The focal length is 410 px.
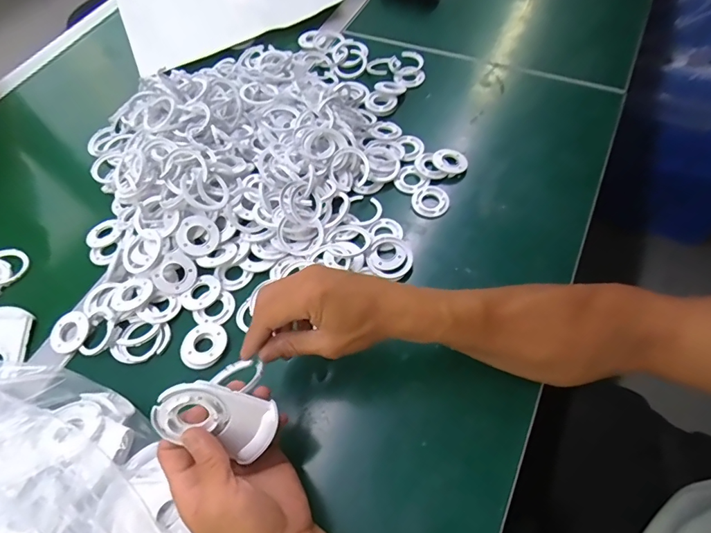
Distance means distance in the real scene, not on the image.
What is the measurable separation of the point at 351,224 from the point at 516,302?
0.216 m

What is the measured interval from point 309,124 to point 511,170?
255 millimetres

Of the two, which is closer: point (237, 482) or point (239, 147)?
point (237, 482)

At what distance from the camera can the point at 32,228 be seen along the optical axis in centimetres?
78.9

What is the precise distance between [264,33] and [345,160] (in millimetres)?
379

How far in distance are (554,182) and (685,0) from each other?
3.466 feet

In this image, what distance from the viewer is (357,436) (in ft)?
1.221

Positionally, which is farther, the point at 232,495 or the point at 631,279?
the point at 631,279

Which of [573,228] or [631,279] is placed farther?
[631,279]

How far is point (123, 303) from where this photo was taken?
0.441m

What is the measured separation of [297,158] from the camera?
51.0 centimetres

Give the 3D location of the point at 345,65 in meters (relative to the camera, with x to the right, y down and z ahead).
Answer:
(-0.014, -0.307, 0.644)

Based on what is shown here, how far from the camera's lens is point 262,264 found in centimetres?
46.9

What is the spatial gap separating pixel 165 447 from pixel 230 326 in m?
0.148

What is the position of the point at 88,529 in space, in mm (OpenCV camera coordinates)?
(-197, 195, 308)

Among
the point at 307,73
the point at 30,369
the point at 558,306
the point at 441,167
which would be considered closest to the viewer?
the point at 558,306

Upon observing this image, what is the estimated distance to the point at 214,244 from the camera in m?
0.470

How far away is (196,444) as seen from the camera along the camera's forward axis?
0.965 feet

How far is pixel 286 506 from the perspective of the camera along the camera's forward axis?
0.302 metres

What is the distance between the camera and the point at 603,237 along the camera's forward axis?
5.348 feet

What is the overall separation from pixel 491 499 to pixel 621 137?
3.842ft

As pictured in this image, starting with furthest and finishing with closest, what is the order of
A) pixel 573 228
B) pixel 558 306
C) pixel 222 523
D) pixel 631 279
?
pixel 631 279 → pixel 573 228 → pixel 558 306 → pixel 222 523

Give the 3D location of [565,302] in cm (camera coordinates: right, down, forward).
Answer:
(17.3, 3.0, 32.9)
